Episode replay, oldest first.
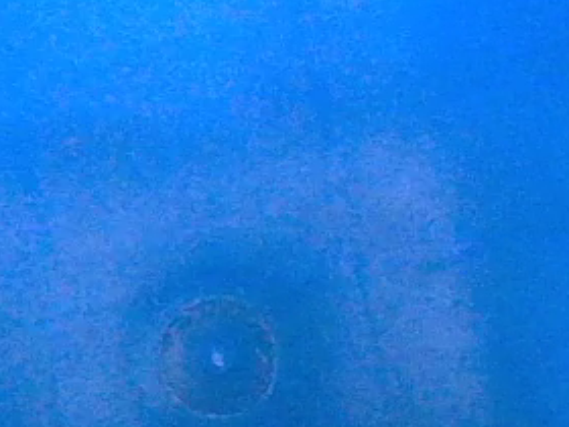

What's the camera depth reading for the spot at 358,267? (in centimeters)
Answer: 10.7 cm.
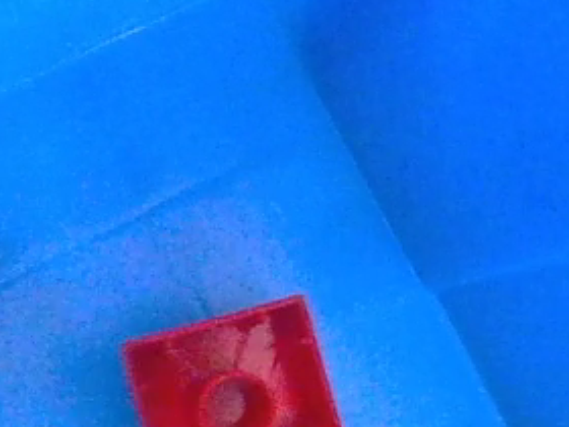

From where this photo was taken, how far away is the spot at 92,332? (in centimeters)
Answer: 14.5 cm.
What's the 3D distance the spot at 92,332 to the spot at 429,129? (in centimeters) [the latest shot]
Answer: 7.0 cm.
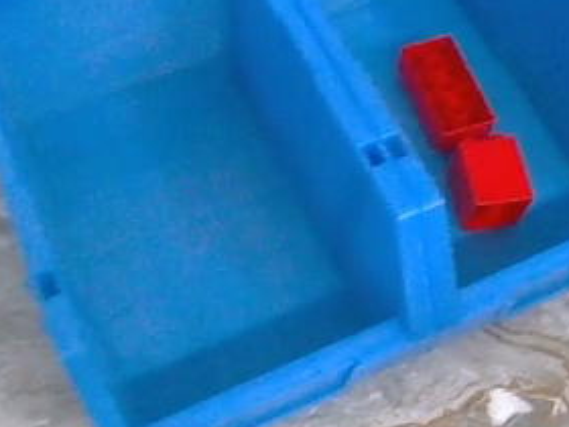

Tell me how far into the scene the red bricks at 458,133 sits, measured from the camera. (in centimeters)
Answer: 44.2 cm.
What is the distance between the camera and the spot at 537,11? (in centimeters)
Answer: 43.7 cm.
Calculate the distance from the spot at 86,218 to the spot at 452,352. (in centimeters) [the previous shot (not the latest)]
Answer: 7.5 cm.
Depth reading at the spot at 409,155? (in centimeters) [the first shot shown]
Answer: 10.9 cm.
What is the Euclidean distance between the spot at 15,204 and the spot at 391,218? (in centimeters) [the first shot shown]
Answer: 5.1 cm.
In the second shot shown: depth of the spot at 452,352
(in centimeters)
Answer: 15.6 cm.
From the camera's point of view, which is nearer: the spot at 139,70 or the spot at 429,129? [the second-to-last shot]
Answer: The spot at 429,129.
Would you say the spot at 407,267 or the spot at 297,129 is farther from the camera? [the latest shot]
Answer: The spot at 297,129.
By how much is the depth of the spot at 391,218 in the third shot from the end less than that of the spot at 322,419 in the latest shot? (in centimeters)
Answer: 28.6 cm.
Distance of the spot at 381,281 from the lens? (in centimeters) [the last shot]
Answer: 36.5 cm.
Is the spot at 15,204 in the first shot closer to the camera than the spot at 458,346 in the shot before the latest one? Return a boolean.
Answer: True
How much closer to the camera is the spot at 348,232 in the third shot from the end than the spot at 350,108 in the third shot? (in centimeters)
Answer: 23.7 cm.
